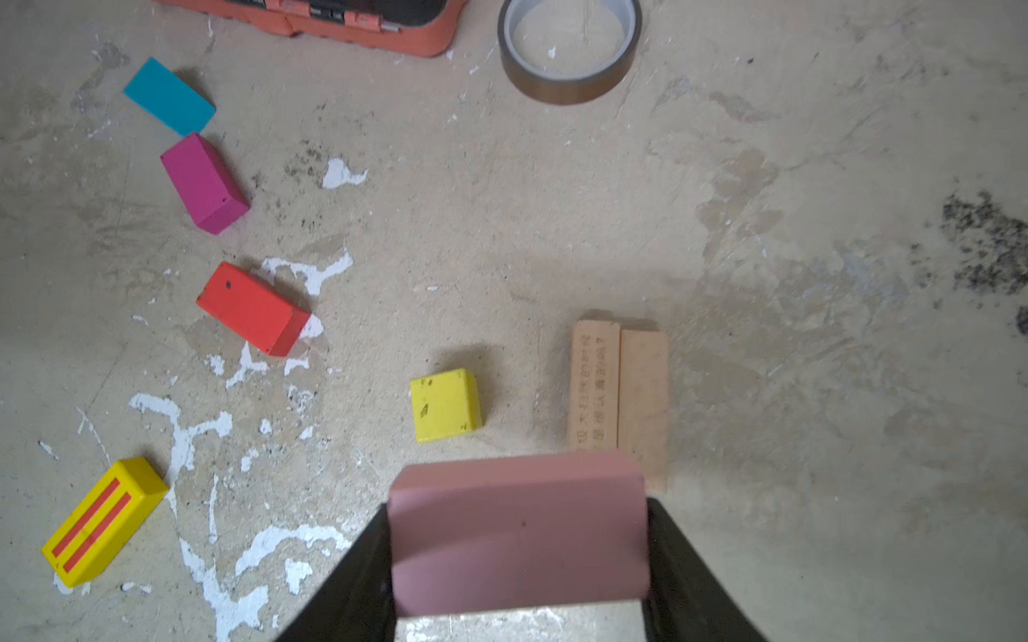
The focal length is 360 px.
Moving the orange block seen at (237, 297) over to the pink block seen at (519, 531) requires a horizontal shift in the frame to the right.
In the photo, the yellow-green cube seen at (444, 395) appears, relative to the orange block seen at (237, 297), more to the right.
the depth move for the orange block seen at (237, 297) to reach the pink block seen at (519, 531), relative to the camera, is closer
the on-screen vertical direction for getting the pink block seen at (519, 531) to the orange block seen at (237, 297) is up
